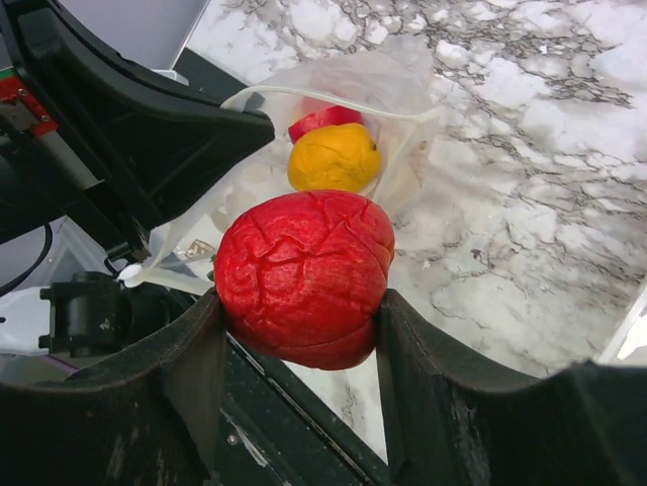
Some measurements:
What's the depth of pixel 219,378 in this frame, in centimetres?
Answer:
11.8 cm
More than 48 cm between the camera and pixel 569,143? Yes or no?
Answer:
no
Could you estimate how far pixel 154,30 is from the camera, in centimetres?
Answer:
60.1 cm
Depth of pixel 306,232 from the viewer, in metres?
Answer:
0.123 m
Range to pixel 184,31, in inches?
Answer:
24.9 in
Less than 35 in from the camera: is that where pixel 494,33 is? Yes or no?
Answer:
yes
